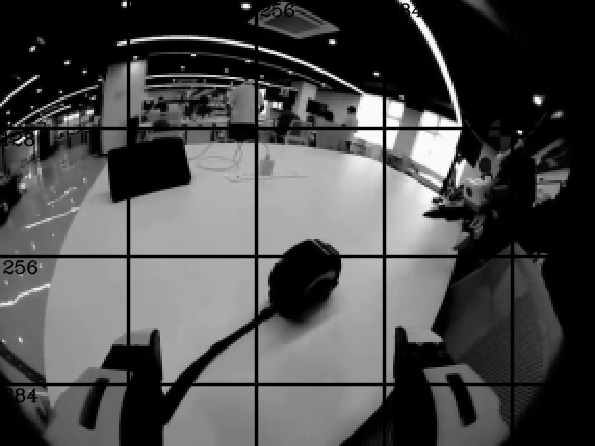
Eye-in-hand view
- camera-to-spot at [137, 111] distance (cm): 331.6
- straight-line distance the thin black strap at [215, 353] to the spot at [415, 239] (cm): 55.8
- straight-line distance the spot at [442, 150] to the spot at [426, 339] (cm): 585.1
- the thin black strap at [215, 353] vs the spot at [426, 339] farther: thin black strap at [215, 353]
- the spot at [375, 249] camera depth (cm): 39.3
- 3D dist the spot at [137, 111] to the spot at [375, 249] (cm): 595.4
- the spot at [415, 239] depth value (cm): 48.4
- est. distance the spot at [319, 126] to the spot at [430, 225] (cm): 130.6
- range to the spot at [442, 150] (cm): 360.6
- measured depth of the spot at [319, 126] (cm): 152.6
